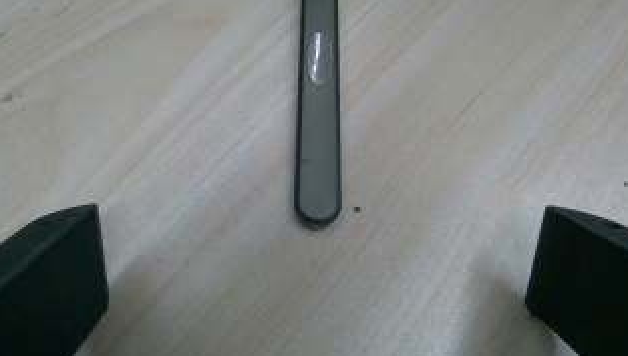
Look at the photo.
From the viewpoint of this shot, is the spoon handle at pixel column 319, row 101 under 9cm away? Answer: no
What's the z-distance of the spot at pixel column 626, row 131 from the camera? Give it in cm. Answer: 12.8cm
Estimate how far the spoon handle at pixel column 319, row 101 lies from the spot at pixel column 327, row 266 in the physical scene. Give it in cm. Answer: 4.5cm
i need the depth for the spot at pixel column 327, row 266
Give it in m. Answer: 0.103m
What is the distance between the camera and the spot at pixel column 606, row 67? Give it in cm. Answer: 13.8cm
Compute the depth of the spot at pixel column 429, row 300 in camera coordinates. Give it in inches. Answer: 4.0in
